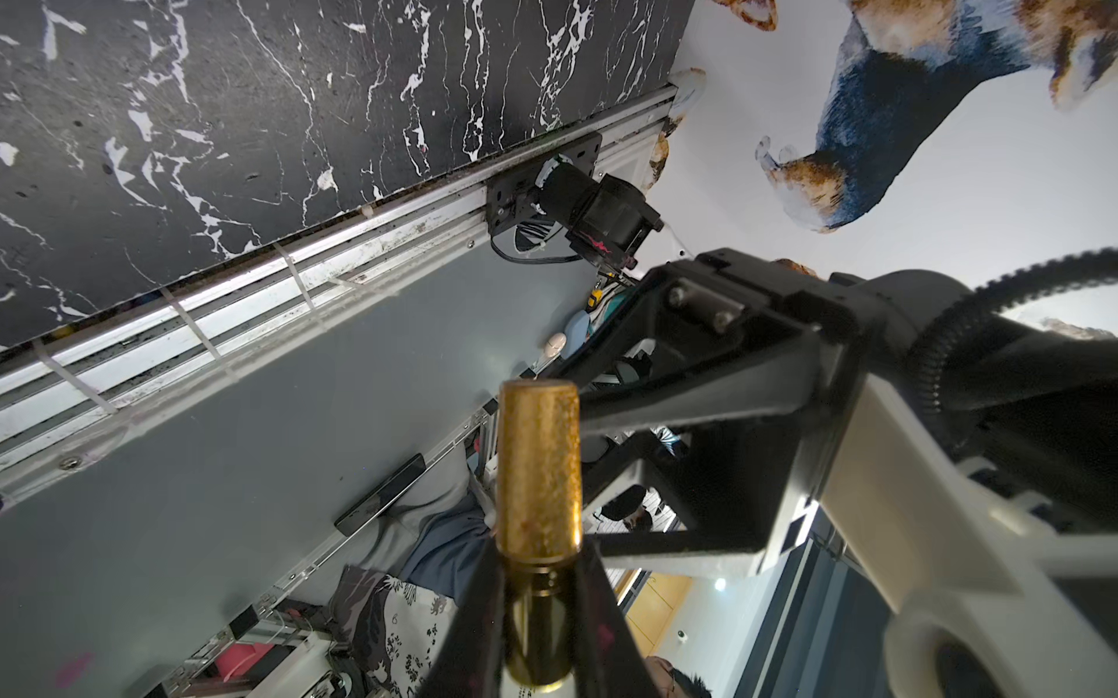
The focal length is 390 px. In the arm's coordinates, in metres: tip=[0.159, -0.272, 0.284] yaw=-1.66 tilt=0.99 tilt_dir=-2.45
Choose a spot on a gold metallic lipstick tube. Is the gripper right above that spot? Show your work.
Gold metallic lipstick tube: at (538, 621)
Spot straight below the gripper: (108, 79)
Gap right in the picture ≈ -0.008 m (measured in the arm's xy plane; from this camera angle, the point appears right of the landing spot)
Gap up in the picture ≈ 0.021 m (measured in the arm's xy plane; from this camera angle, the point appears below the landing spot)
Picture right, in the arm's axes = (cos(yaw), sin(yaw)) = (cos(-1.66), sin(-1.66)) = (-0.089, -0.996)
Picture up, in the arm's axes = (-sin(yaw), cos(yaw)) = (0.996, -0.089)
Move = gap right × picture right + gap up × picture up = -0.008 × (-0.089, -0.996) + 0.021 × (0.996, -0.089) = (0.022, 0.006) m
New position = tip + move = (0.159, -0.272) + (0.022, 0.006) = (0.181, -0.266) m
Distance to move = √(0.022² + 0.006²) = 0.023 m
Lined up (within 0.02 m)? 0.023 ≥ 0.02, so no
